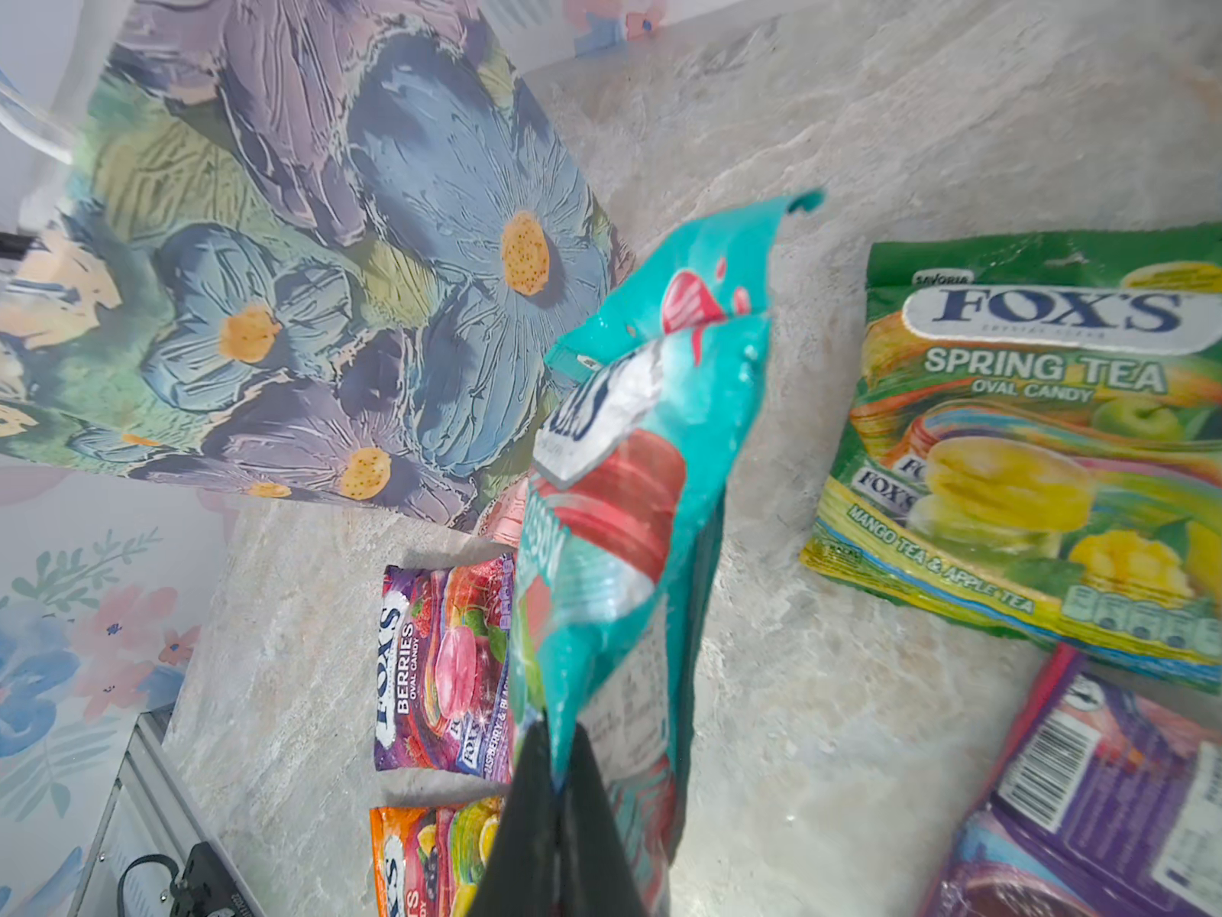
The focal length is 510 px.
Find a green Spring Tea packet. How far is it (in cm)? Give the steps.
Location: (1038, 444)
Edges: (1011, 631), (1088, 231)
Span in pixels = sqrt((1088 - 1011)^2 + (631 - 231)^2) = 407 px
True span ≈ 15.9 cm
Depth = focal length * true span / span in pixels = 510 * 15.9 / 407 = 19.9 cm
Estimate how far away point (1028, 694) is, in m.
0.206
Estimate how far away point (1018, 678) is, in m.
0.208
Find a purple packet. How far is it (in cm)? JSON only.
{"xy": [1133, 795], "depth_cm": 16.7}
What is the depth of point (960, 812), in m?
0.209
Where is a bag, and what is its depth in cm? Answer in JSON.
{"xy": [308, 260], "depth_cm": 17.9}
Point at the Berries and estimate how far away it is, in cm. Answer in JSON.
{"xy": [444, 667], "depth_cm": 32.7}
